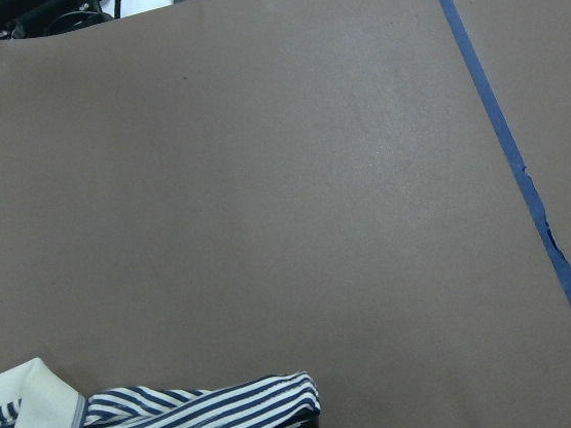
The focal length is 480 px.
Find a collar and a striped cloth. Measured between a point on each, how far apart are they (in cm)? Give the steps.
Collar: at (49, 422), depth ≈ 27.8 cm
Striped cloth: at (250, 420), depth ≈ 27.0 cm
Difference across the image ≈ 11.9 cm
Depth difference = 27.8 - 27.0 = 0.8 cm
Straight-line distance = sqrt(difference across the image^2 + depth difference^2) = sqrt(11.9^2 + 0.8^2) = 11.9 cm
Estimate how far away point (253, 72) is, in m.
0.369
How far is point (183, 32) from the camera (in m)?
0.389
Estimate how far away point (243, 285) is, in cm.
31.0
